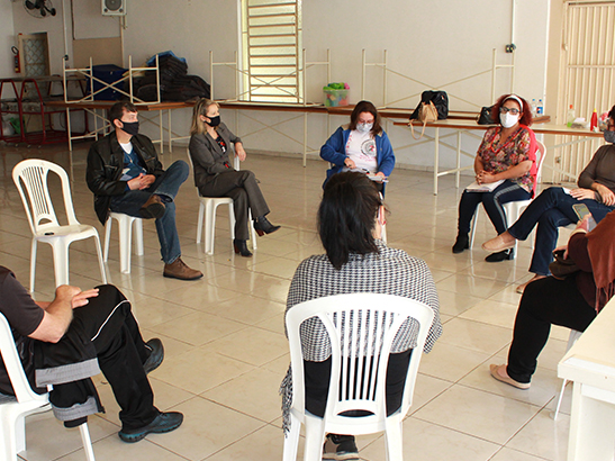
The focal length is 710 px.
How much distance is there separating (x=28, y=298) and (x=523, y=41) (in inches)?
270

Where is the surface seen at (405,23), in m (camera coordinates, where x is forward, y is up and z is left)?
(8.57, 2.46, -1.15)

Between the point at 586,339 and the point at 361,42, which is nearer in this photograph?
the point at 586,339

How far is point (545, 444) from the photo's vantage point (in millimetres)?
2600

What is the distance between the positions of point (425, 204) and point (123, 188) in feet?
10.7

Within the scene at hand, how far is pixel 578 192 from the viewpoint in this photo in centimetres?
420

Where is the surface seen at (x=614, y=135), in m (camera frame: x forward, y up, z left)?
(4.23, 0.55, -1.76)

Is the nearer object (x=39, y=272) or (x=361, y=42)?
(x=39, y=272)

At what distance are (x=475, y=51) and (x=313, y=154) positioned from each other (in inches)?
105

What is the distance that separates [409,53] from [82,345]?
7151mm

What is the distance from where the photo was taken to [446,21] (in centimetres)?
824

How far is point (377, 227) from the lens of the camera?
2.10 metres

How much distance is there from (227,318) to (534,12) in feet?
17.8

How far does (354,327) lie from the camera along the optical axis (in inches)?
75.2

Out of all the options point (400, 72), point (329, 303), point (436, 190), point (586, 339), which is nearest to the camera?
point (586, 339)

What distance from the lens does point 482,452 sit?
8.33 feet

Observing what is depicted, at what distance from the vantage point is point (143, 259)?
16.6 feet

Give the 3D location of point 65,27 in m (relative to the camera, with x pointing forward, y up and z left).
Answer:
(12.84, 3.72, 4.43)

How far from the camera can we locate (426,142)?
28.1 feet

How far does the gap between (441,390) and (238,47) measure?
821 cm

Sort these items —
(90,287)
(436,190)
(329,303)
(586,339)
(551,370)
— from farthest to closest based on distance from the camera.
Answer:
(436,190), (90,287), (551,370), (329,303), (586,339)

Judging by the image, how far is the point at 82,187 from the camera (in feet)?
26.1

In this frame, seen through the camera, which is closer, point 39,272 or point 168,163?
point 39,272
